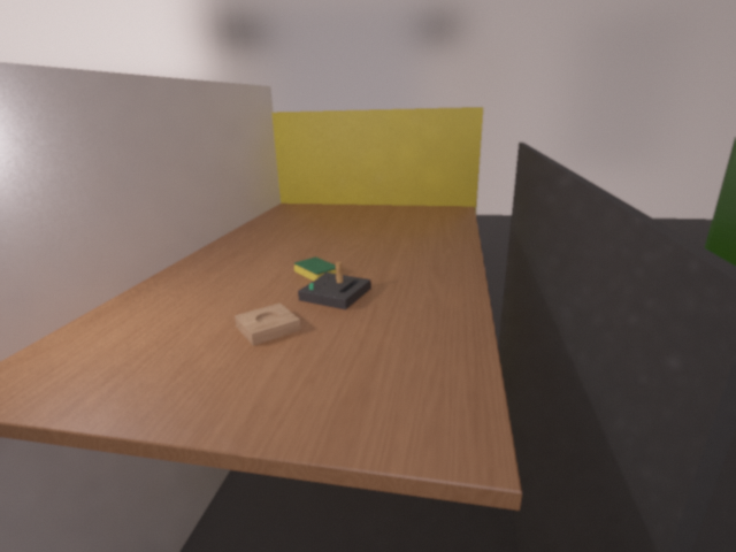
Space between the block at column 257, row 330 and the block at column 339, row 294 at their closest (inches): 2.7
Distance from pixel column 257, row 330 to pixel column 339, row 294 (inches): 8.4
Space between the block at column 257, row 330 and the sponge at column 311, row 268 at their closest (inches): 7.0
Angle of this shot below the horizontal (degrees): 22
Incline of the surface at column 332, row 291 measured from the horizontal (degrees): 2
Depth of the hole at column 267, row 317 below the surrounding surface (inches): 0.3
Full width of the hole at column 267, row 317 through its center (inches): 1.9
